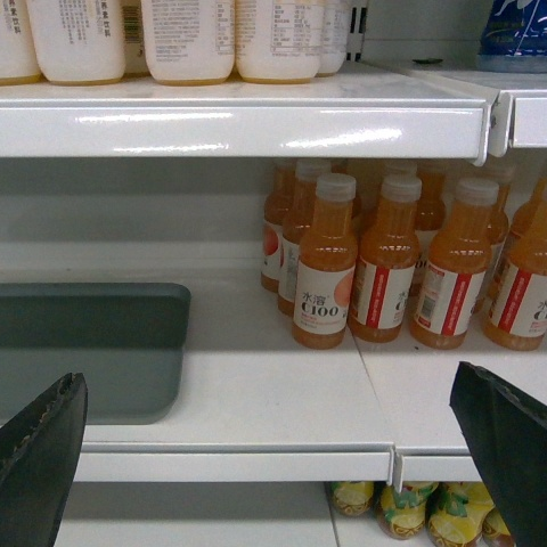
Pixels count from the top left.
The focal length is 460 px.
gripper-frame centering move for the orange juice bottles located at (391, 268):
Right: 6.3 inches, then down: 6.4 inches
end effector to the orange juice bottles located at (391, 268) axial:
14.0 inches
